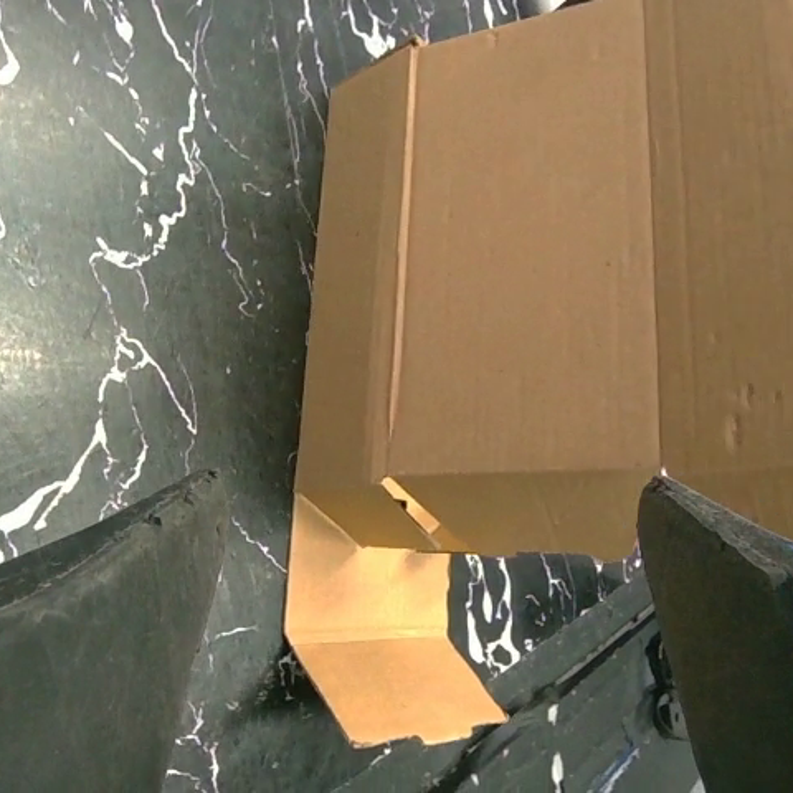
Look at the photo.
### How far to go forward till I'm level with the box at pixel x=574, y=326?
8 cm.

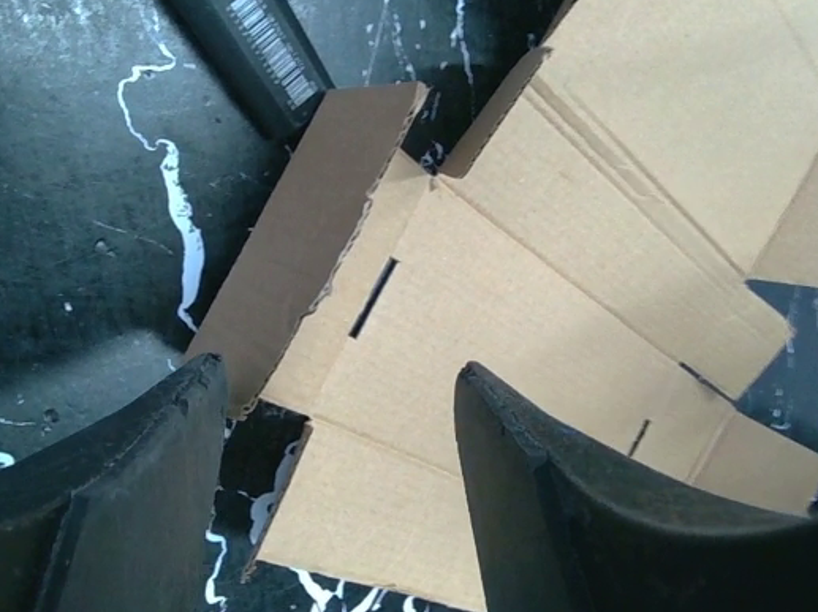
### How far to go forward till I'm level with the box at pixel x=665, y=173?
13 cm.

